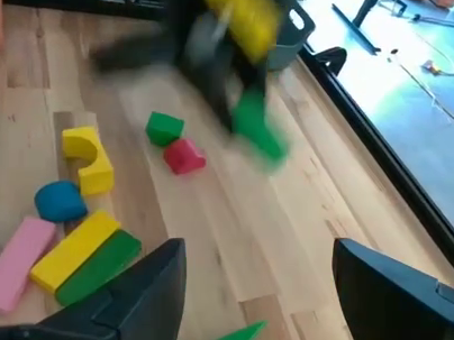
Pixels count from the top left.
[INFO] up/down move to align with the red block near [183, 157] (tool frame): Down 0.047m.
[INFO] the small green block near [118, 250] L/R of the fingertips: Left.
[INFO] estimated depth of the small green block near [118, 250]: 0.300m.
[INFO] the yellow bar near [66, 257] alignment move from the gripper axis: Left 0.137m, then down 0.093m.
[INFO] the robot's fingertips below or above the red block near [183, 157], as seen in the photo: Below.
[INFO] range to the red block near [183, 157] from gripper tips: 0.286m.
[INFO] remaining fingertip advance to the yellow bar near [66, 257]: 0.150m.
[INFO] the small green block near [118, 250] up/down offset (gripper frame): Down 0.097m.
